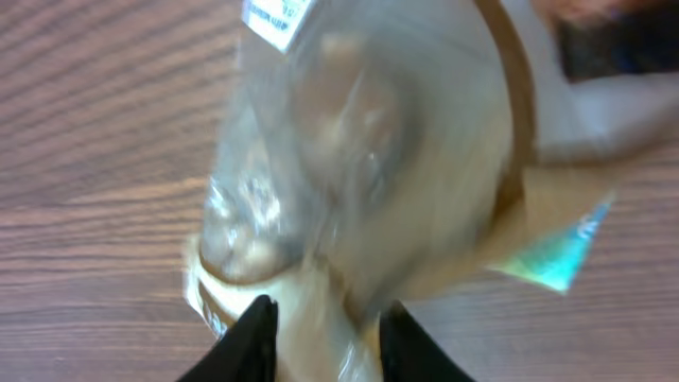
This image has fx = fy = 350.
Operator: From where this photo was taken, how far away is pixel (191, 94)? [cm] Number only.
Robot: 15.8
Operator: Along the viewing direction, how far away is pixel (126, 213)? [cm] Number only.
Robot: 19.0
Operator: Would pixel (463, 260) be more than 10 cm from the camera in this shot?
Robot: Yes
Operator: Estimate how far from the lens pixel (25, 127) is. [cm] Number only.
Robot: 18.0
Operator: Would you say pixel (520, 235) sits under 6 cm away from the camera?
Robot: No
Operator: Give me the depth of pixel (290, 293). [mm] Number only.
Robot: 184
